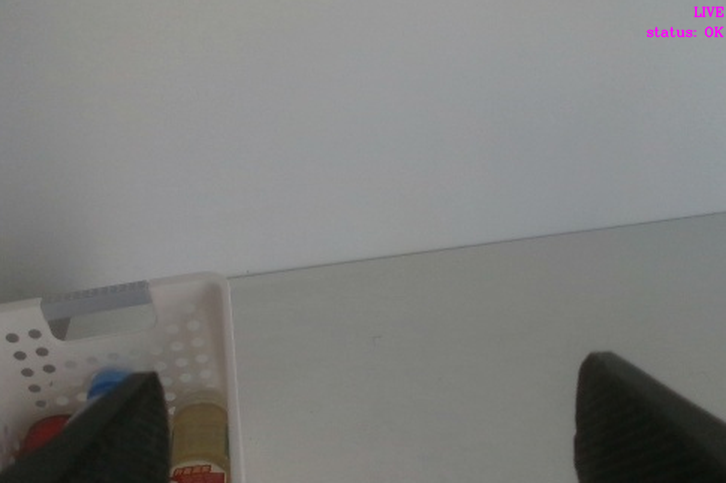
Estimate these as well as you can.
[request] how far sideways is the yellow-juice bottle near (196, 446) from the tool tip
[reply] 115 millimetres to the left.
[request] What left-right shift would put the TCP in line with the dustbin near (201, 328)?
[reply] 115 millimetres to the left.
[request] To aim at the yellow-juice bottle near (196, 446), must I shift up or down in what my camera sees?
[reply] Down.
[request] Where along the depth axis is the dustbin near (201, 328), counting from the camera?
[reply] 490 millimetres.
